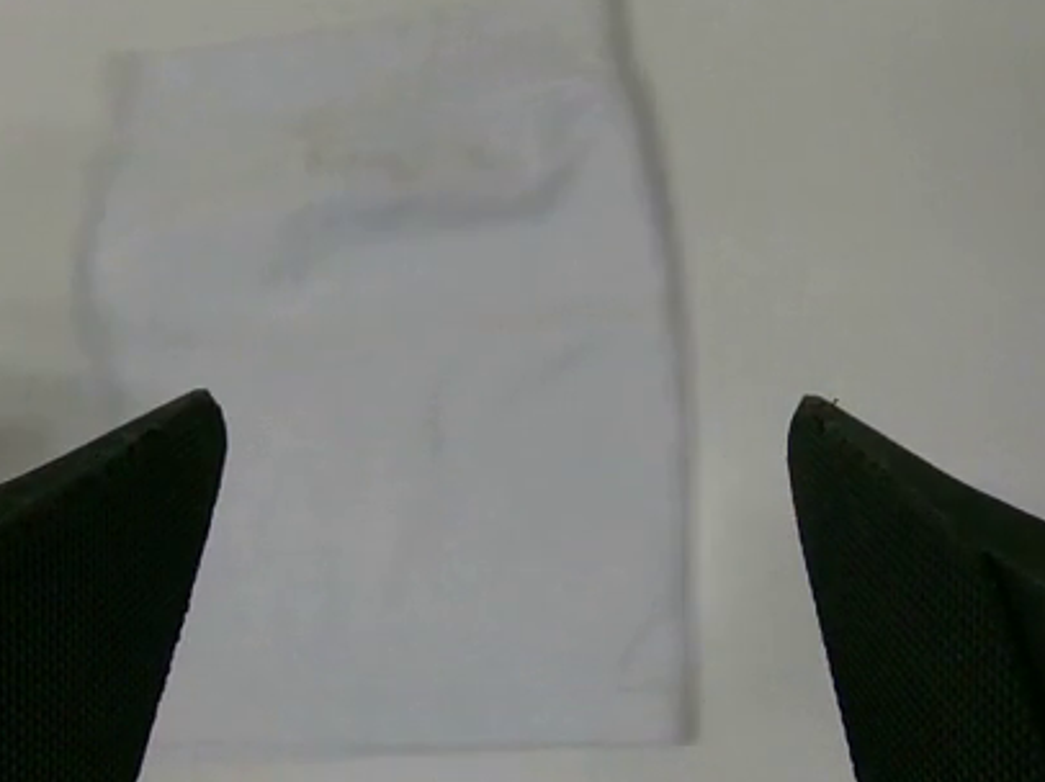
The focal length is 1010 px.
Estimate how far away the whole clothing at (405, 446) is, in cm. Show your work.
True size ≈ 34.8 cm
Edges: (336, 30), (455, 746)
Size in the image = √((455 - 336)² + (746 - 30)²) = 726 px
Depth = focal length · true size / size in the image = 1010 · 34.8 / 726 = 48.4 cm
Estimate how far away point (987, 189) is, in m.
0.42
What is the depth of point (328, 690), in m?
0.44
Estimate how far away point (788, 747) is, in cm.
39.0
